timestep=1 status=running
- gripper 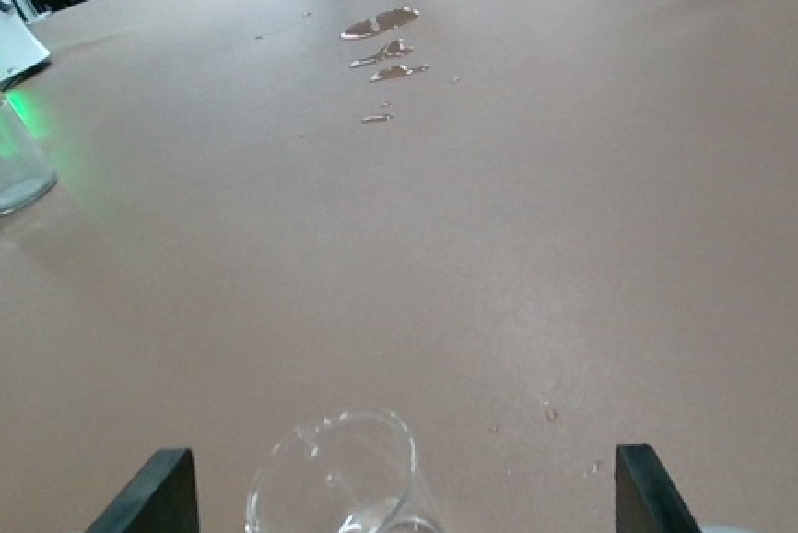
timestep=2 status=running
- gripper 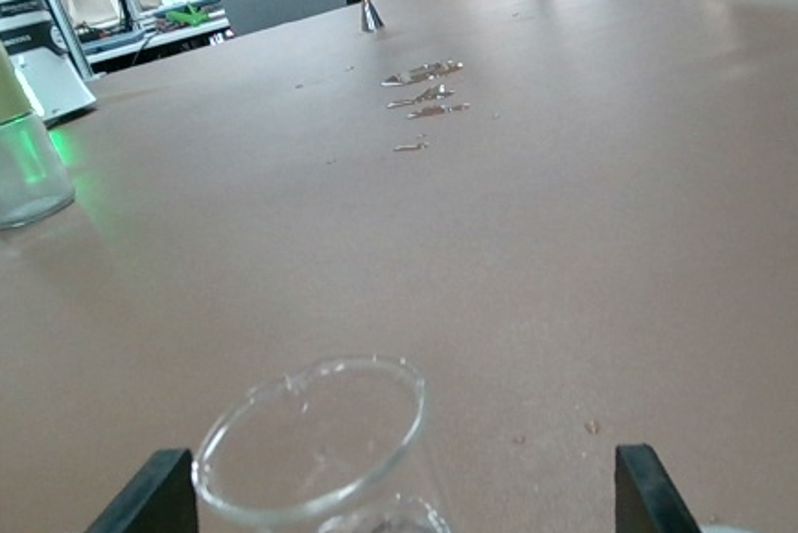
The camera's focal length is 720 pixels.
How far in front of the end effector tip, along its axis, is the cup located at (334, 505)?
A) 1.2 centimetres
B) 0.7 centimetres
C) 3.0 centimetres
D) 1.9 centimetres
C

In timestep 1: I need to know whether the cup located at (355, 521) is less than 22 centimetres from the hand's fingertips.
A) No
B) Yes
B

